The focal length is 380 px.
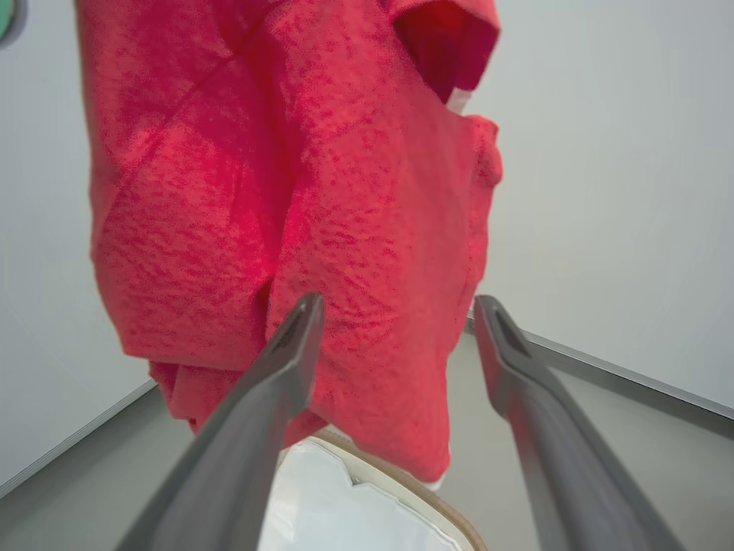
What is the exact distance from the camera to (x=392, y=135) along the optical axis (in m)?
0.114

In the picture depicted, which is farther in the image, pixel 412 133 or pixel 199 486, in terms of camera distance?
pixel 412 133

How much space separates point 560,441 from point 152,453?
0.695m

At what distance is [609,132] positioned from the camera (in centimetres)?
44.3

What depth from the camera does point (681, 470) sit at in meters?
0.524

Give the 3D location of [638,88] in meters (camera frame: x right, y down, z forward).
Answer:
(0.312, -0.215, 0.405)

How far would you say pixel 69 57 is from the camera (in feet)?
1.313

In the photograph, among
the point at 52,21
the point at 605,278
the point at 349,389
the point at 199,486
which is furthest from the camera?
the point at 605,278

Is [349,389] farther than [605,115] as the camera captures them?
No

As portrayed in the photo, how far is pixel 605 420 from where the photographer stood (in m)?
0.596

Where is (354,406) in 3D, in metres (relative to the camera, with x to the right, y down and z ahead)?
(-0.004, 0.048, 0.136)

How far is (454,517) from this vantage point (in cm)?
36.4

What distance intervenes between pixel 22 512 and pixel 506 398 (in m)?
0.749

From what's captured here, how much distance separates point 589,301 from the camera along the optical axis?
56.0 centimetres

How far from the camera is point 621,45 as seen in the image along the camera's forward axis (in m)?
0.396

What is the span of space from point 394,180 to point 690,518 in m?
0.667
